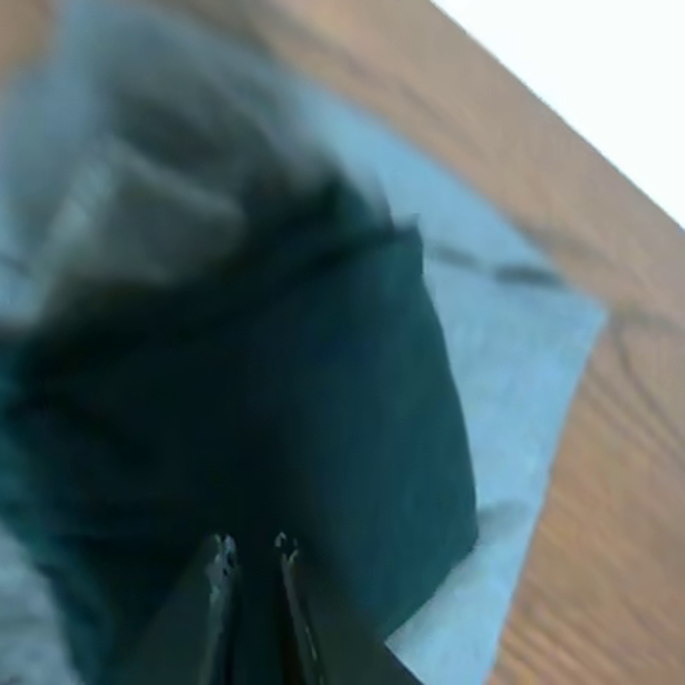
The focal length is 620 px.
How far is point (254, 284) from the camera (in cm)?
22.9
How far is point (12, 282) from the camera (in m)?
0.229
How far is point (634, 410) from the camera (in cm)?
37.7
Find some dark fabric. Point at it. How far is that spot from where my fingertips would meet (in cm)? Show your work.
Where the fingertips would meet: pixel (251, 562), depth ~ 9.5 cm
Dark fabric: pixel (242, 410), depth ~ 22.2 cm
Ahead = object depth - fingertip depth = 22.2 - 9.5 = 12.7 cm
Right of the fingertips ~ -0.5 cm
Down from the fingertips ~ -1.0 cm
Straight-line distance = sqrt(ahead**2 + right**2 + down**2) = sqrt(12.7**2 + (-0.5)**2 + (-1.0)**2) = 12.7 cm
